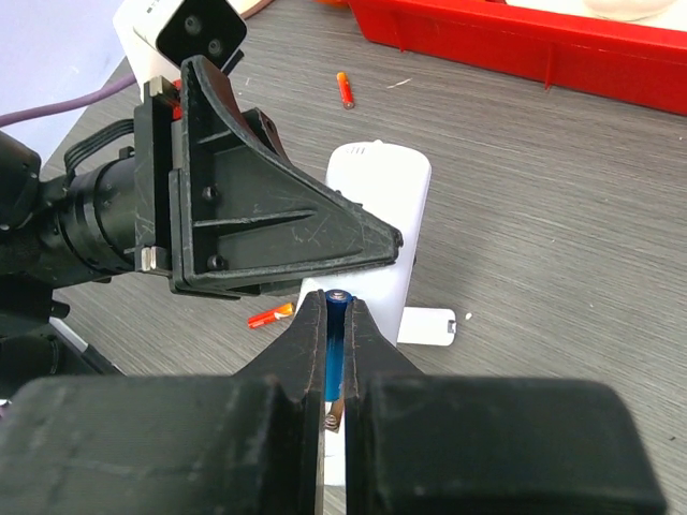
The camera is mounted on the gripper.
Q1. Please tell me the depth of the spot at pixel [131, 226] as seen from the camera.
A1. Approx. 7.5 inches.

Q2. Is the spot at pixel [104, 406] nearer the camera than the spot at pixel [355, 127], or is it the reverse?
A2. The spot at pixel [104, 406].

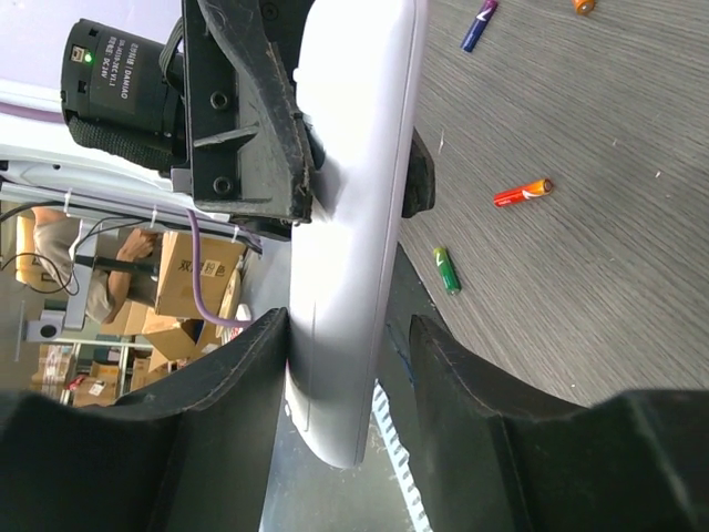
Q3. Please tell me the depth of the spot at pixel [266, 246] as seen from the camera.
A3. Approx. 31.8 inches.

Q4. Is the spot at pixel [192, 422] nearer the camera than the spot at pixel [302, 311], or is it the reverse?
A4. The spot at pixel [192, 422].

